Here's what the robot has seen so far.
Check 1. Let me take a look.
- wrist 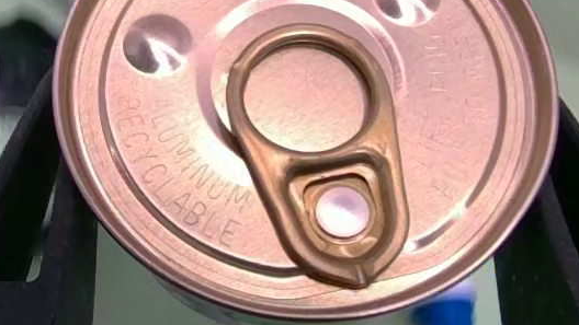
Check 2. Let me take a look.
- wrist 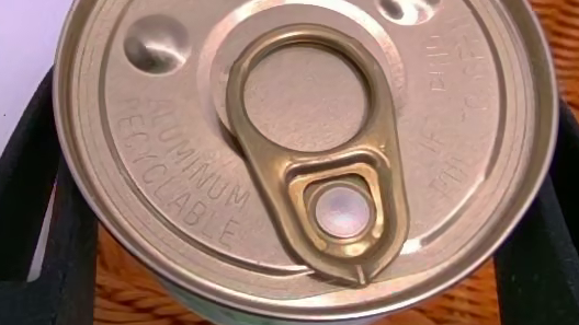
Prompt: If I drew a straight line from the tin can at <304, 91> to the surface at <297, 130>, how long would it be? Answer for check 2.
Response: 0.6 centimetres.

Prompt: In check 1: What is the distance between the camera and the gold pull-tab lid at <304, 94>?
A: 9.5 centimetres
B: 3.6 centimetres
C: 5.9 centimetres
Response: A

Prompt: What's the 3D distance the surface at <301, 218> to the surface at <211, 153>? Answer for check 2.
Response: 1.4 centimetres.

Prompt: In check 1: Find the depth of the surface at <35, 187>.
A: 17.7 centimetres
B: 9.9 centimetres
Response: B

